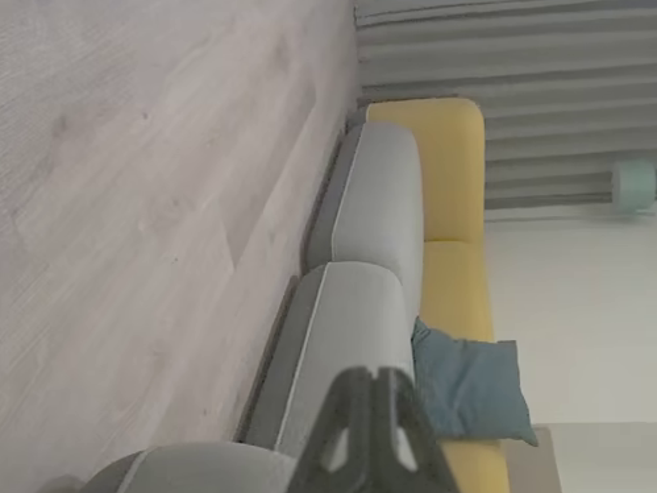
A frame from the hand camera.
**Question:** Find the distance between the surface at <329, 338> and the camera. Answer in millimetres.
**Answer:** about 1663 millimetres

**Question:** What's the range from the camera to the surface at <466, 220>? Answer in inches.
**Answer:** about 127.3 inches

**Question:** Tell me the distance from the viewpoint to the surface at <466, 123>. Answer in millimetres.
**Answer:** about 3114 millimetres

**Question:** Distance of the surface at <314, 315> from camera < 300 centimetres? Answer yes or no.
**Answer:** yes

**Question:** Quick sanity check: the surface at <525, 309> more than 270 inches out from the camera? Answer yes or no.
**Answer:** no

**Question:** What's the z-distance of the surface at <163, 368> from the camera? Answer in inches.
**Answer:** about 44.5 inches

